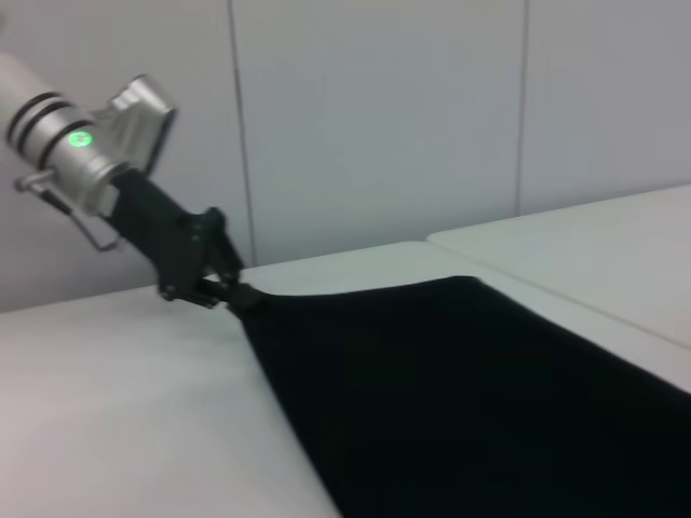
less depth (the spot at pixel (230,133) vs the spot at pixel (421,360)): spot at pixel (421,360)
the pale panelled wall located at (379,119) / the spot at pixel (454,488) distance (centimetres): 58.1
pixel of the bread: no bread in this image
